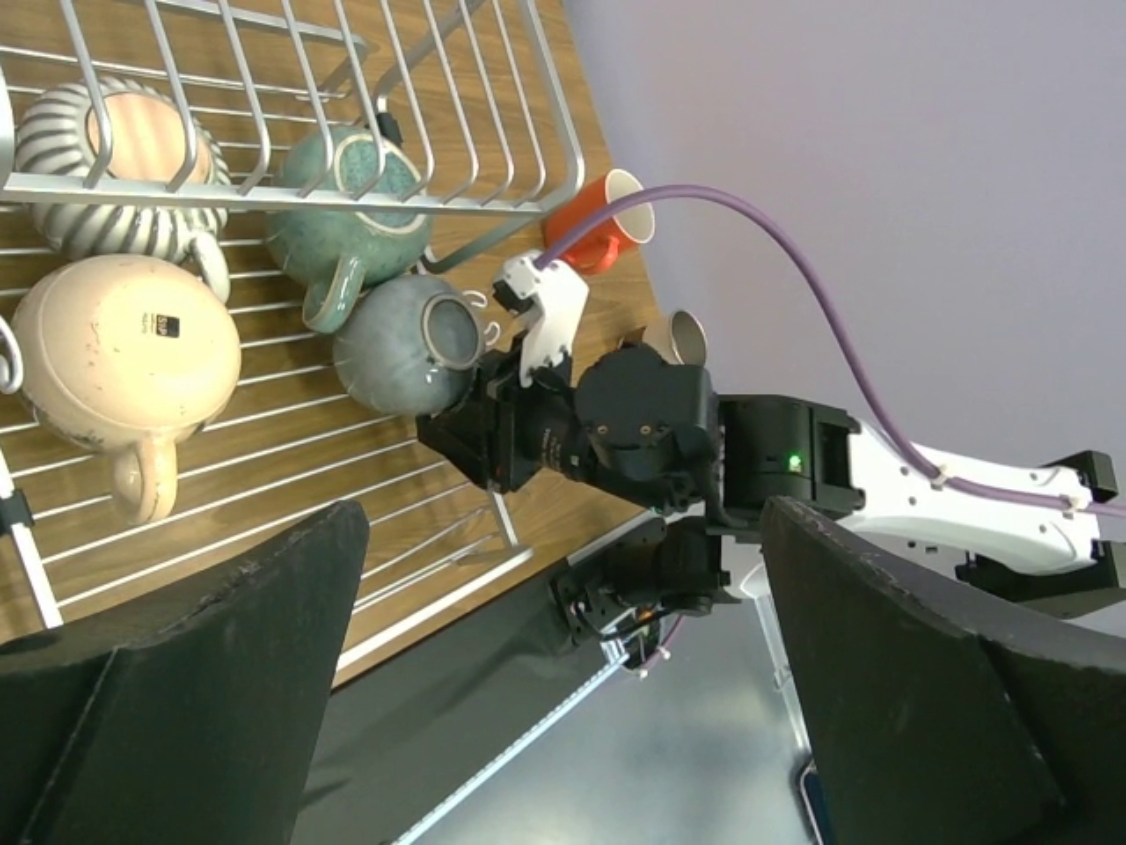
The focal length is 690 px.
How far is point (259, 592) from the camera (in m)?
0.098
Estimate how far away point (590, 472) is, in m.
0.426
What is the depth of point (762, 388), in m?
0.934
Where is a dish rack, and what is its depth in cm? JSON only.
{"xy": [271, 62], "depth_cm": 55.9}
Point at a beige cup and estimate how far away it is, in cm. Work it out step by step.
Pixel: (131, 351)
Endpoints: (63, 434), (214, 297)
Span in pixels = √((214 - 63)² + (434 - 297)²) = 204 px
Real span ≈ 9.8 cm
Depth = focal length × real span / span in pixels = 690 × 9.8 / 204 = 33.1 cm
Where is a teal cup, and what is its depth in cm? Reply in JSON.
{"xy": [338, 254], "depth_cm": 44.6}
